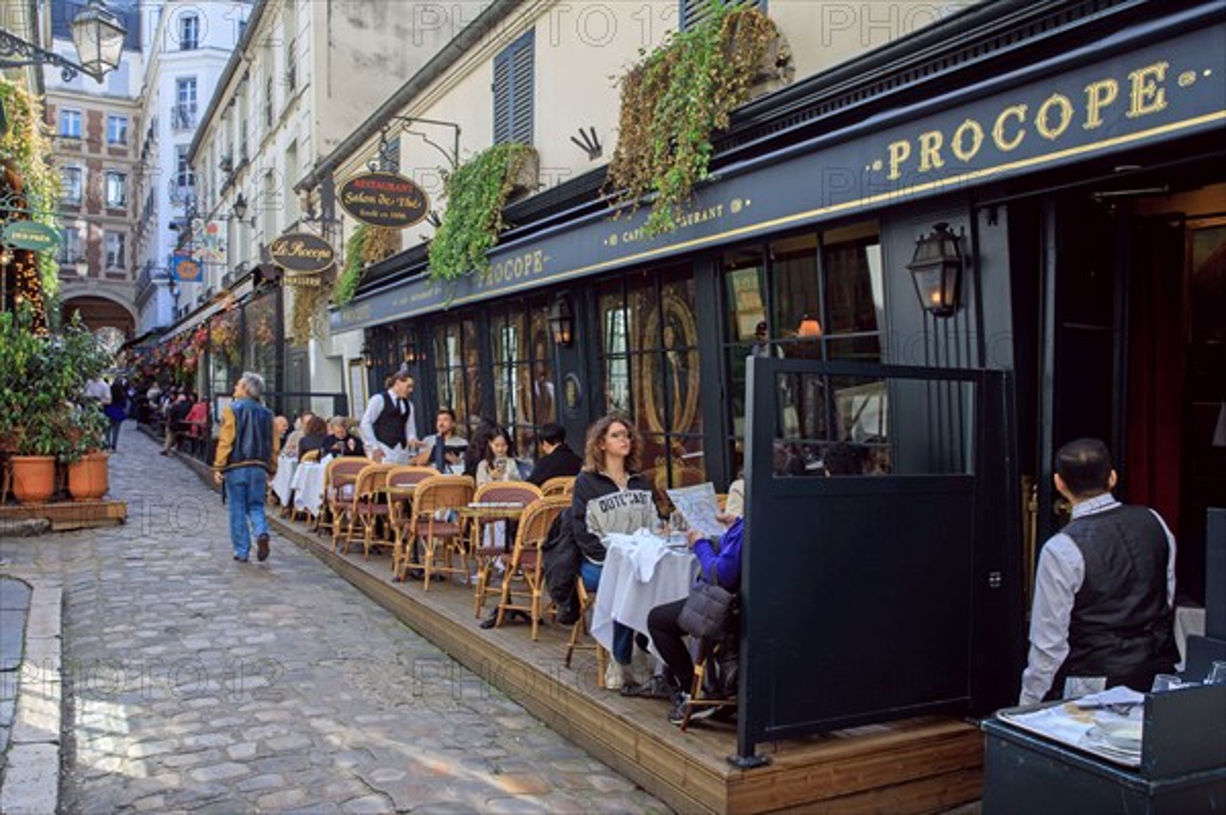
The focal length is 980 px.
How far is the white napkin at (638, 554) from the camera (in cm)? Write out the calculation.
Edges: (608, 536), (653, 576)
Actual size ≈ 27.8 cm
Size in the image = sqrt((653 - 608)^2 + (576 - 536)^2) = 60 px
Distance from the camera = focal length * actual size / size in the image = 980 * 27.8 / 60 = 454.1 cm
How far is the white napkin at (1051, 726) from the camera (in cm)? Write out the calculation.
Edges: (1002, 713), (1085, 738)
Actual size ≈ 26.7 cm
Size in the image = sqrt((1085 - 1002)^2 + (738 - 713)^2) = 87 px
Distance from the camera = focal length * actual size / size in the image = 980 * 26.7 / 87 = 300.8 cm
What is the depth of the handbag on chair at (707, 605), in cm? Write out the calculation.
Edges: (716, 580), (691, 637)
Actual size ≈ 24.5 cm
Size in the image = sqrt((716 - 691)^2 + (637 - 580)^2) = 62 px
Distance from the camera = focal length * actual size / size in the image = 980 * 24.5 / 62 = 387.3 cm
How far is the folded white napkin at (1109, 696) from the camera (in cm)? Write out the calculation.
Edges: (1073, 701), (1144, 700)
Actual size ≈ 22.8 cm
Size in the image = sqrt((1144 - 1073)^2 + (701 - 700)^2) = 71 px
Distance from the camera = focal length * actual size / size in the image = 980 * 22.8 / 71 = 314.7 cm
